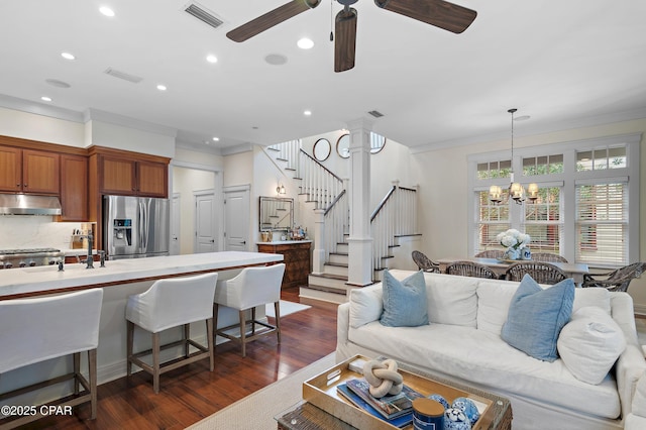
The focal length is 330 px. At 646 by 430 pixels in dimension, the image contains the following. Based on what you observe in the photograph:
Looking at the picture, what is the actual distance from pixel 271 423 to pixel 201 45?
3131 mm

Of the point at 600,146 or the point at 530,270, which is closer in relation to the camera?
the point at 530,270

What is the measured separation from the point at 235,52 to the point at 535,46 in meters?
2.77

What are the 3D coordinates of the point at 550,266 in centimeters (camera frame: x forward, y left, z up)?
(345, -240, -55)

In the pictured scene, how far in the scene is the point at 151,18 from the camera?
2.59m

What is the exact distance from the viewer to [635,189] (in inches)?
190

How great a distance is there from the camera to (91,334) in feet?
7.18

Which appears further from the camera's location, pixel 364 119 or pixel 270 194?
pixel 270 194

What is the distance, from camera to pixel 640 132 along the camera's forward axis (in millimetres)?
4777

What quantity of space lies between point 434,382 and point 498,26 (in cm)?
274

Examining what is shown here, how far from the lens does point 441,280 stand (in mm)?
2979

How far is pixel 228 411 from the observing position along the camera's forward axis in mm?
2320

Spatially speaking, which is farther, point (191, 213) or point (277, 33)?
point (191, 213)

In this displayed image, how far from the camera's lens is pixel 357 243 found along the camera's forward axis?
5207 mm

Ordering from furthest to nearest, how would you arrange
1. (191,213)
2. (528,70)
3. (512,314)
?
1. (191,213)
2. (528,70)
3. (512,314)

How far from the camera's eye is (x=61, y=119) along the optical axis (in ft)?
15.5

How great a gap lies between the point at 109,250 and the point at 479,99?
5.66 metres

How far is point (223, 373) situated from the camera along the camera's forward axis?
9.52ft

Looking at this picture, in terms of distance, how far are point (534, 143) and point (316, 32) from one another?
4693mm

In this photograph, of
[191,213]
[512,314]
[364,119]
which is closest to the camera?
[512,314]

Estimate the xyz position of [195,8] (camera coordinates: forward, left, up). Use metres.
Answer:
(2.47, 0.96, 1.56)

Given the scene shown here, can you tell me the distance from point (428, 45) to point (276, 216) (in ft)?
15.9

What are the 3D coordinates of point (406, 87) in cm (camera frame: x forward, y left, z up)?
(389, -99, 152)
